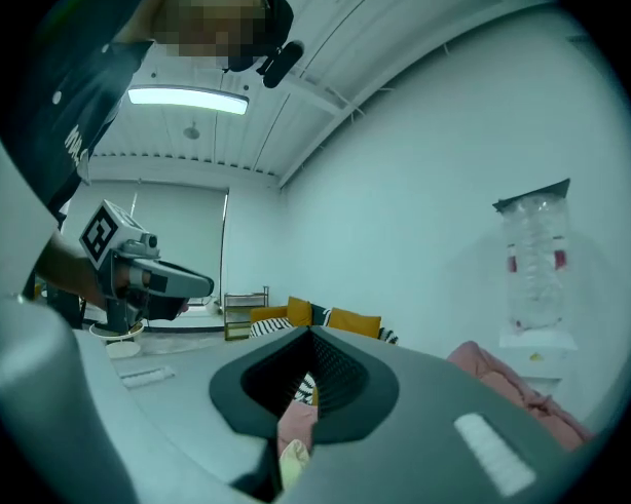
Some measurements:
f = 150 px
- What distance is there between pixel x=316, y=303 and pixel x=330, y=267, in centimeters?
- around 50.1 centimeters
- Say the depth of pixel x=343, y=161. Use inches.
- around 58.6 inches
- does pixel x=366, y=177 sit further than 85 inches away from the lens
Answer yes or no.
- no
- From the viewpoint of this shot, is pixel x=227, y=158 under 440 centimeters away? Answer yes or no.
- yes
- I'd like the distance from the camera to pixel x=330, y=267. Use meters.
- around 1.592 meters
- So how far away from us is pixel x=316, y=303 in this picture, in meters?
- around 1.770 meters
